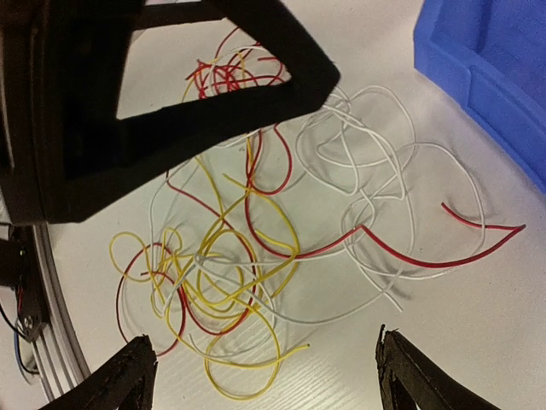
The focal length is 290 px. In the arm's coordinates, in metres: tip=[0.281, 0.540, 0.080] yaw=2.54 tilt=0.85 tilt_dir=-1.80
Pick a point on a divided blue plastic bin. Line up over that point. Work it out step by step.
Divided blue plastic bin: pixel (480, 49)
Going straight down, the gripper lands at: (316, 330)
Gap right in the image ≈ 0.146 m
Gap up in the image ≈ 0.176 m
Image right, in the arm's axes = (cos(yaw), sin(yaw)) = (cos(2.54), sin(2.54)) = (-0.824, 0.566)
Image up, in the arm's axes = (-sin(yaw), cos(yaw)) = (-0.566, -0.824)
Move = gap right × image right + gap up × image up = 0.146 × (-0.824, 0.566) + 0.176 × (-0.566, -0.824) = (-0.220, -0.062) m
Target = tip + move = (0.281, 0.540) + (-0.220, -0.062) = (0.061, 0.478) m
Distance to move = √((-0.220)² + (-0.062)²) = 0.229 m
Lined up already (within 0.02 m)? 0.229 ≥ 0.02, so no
